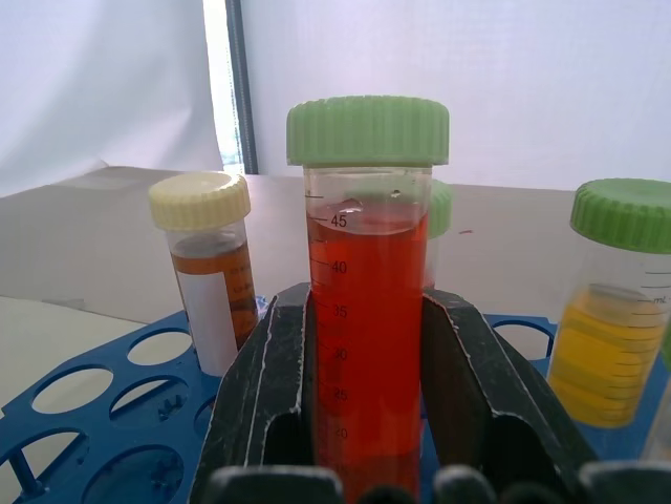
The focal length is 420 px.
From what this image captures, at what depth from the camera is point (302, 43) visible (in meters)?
0.827

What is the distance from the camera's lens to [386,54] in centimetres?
77.1

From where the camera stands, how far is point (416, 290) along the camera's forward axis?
0.275 feet

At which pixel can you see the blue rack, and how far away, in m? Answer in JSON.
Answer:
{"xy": [95, 419], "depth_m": 0.138}

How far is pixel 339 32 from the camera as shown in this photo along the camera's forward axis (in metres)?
0.789

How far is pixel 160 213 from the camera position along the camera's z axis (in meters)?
0.141

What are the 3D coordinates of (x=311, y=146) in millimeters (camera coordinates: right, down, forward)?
(-3, -19, 75)

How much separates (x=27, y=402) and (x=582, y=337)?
0.631 ft

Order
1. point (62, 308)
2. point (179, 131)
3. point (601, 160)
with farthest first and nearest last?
1. point (179, 131)
2. point (601, 160)
3. point (62, 308)

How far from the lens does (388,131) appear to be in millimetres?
71

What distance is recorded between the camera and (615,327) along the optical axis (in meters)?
0.125

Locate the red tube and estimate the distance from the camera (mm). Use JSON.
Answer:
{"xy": [366, 315], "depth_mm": 81}

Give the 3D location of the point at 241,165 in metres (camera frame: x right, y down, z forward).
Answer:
(-0.199, -0.196, 0.938)

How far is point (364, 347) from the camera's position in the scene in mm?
83

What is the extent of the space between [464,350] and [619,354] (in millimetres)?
92

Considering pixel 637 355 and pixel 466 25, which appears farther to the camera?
pixel 466 25

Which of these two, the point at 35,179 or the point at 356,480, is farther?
the point at 35,179

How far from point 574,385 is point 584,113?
2.303 ft

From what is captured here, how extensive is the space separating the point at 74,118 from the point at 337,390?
0.846 meters
